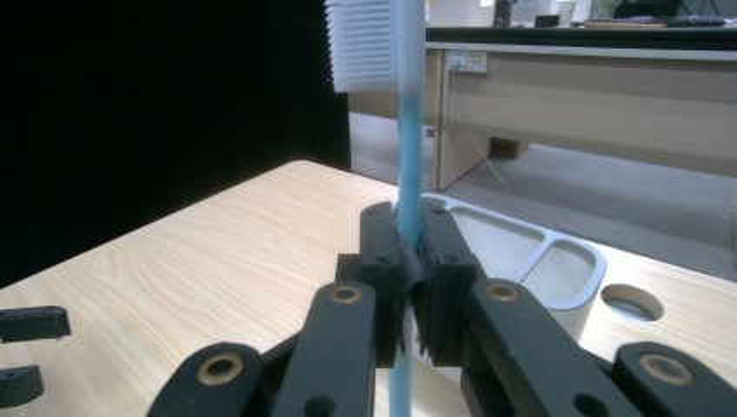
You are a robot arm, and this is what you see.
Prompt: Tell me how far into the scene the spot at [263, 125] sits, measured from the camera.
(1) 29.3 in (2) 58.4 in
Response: 2

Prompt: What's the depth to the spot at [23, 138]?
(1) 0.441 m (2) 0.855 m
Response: 2

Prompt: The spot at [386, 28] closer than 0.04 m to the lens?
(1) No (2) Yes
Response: 1

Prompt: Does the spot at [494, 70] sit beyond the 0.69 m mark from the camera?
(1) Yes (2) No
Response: 1

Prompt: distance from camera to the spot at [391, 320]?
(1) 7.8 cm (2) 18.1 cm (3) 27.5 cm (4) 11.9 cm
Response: 1

